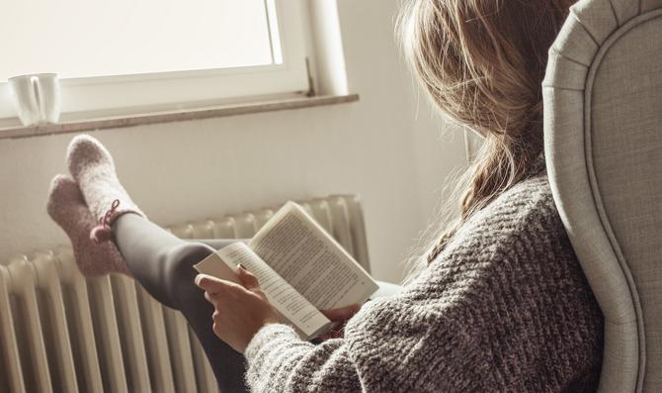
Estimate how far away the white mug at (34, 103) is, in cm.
142.3
